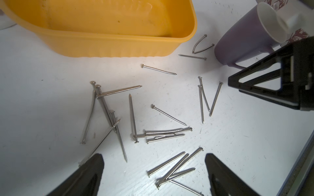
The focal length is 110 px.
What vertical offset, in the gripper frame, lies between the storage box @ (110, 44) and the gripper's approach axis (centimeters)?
up: 7.9
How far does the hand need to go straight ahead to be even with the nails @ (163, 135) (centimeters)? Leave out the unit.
7.6
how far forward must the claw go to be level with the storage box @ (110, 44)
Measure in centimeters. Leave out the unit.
10.0
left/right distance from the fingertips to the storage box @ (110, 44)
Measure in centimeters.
left: 6.1
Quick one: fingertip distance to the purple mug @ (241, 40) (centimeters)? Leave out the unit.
26.2
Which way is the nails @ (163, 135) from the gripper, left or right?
right
